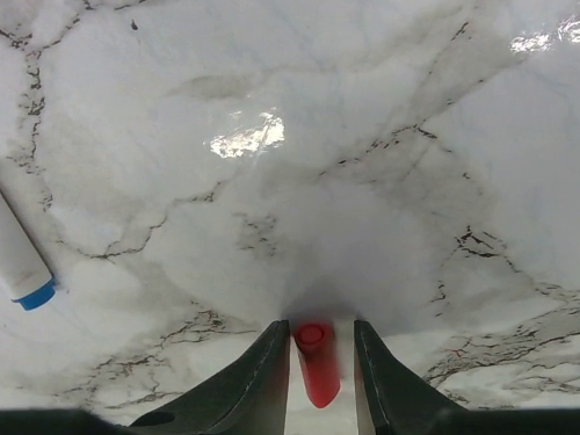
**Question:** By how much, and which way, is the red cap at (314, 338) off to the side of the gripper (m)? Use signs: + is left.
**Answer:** 0.002

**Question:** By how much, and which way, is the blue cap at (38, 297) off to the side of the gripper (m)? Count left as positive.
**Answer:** 0.089

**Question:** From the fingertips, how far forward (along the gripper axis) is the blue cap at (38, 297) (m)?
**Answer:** 0.006

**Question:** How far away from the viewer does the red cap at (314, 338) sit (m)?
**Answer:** 0.148

